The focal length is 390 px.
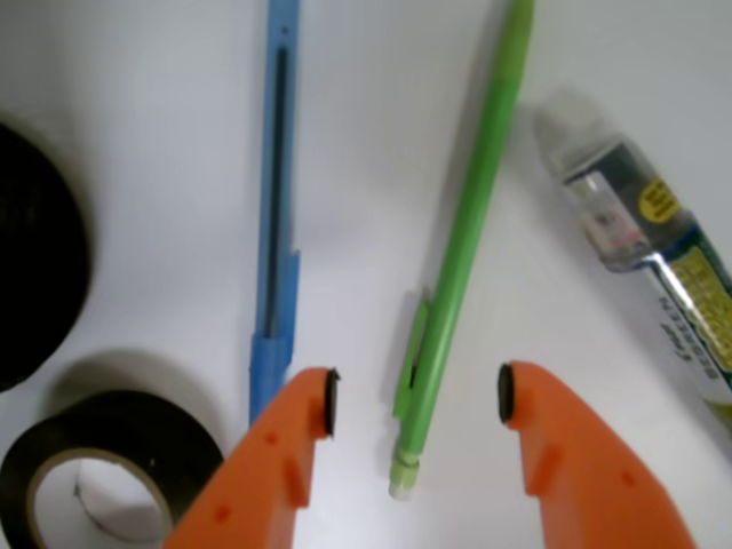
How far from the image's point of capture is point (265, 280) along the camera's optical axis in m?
0.111

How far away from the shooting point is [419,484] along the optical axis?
0.118m

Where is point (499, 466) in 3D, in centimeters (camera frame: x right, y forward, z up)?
(3.6, 11.6, -5.5)

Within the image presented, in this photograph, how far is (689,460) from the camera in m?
0.114

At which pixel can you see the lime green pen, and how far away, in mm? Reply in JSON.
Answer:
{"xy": [469, 229], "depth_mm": 105}

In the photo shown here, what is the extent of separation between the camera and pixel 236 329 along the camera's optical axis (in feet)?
0.382

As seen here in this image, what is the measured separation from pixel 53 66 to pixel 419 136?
0.359 ft

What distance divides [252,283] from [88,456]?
6.3 centimetres

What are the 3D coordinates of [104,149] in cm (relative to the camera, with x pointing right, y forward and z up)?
(-8.0, 11.4, 3.9)

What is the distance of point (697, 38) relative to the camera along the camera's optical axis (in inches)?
4.09

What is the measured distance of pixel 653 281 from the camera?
92mm

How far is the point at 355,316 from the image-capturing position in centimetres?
11.5

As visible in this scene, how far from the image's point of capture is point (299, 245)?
0.114 metres

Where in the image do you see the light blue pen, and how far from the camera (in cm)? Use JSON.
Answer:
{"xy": [276, 206], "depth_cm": 11.0}

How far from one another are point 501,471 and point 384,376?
1.77 inches
